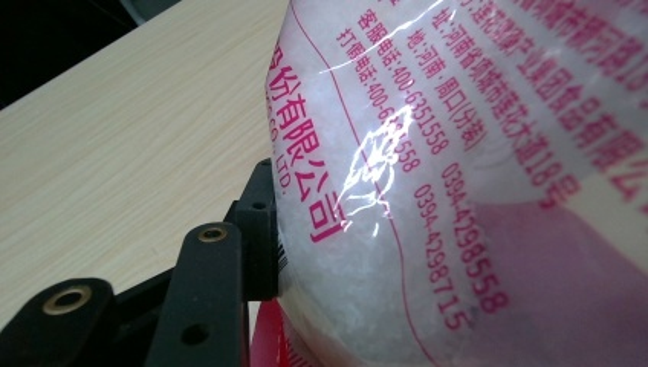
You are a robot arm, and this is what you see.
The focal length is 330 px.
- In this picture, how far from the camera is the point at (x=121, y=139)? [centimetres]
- 26.8 cm
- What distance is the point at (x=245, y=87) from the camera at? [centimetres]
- 26.2 cm
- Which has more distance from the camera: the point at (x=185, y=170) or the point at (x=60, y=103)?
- the point at (x=60, y=103)
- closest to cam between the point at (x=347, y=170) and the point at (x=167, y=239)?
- the point at (x=347, y=170)
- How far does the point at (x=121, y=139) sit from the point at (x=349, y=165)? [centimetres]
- 25.9 cm
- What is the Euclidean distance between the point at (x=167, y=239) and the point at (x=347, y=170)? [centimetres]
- 15.6 cm
